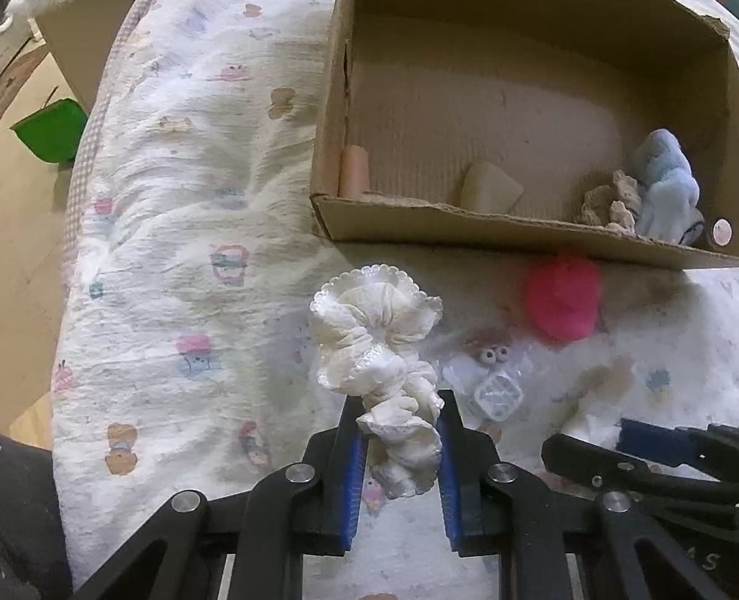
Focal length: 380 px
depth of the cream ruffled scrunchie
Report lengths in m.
~0.106 m
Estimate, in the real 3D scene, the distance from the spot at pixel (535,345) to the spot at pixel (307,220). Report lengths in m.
~0.146 m
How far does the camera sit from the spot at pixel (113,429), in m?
~0.159 m
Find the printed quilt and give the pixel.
(171,227)
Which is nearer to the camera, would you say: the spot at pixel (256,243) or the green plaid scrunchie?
This image doesn't seem to have a green plaid scrunchie in it.
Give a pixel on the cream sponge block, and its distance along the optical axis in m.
(488,184), 0.214 m
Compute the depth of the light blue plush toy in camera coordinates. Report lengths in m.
~0.164 m
